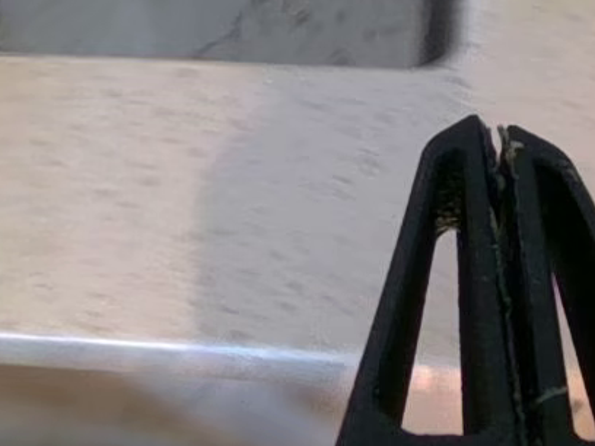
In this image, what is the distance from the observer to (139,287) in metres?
0.307

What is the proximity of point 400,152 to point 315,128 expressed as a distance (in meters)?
0.030

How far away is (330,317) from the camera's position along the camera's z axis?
0.295m

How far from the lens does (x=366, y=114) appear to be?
1.040 ft

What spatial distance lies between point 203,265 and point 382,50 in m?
0.310

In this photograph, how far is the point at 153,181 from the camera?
0.317m

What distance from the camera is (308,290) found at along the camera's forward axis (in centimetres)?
29.8

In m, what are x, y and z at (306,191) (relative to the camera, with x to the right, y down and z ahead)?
(0.004, -0.010, 0.309)

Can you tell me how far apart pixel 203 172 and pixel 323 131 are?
0.042 meters

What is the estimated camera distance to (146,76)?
1.087 feet

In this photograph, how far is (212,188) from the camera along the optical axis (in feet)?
1.029

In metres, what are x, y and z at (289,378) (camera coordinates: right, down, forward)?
(-0.001, 0.050, 0.307)

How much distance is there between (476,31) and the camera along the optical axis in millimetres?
325

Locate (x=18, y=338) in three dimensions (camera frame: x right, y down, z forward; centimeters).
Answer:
(-8.7, 3.7, 31.1)

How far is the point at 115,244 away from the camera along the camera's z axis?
0.313 meters
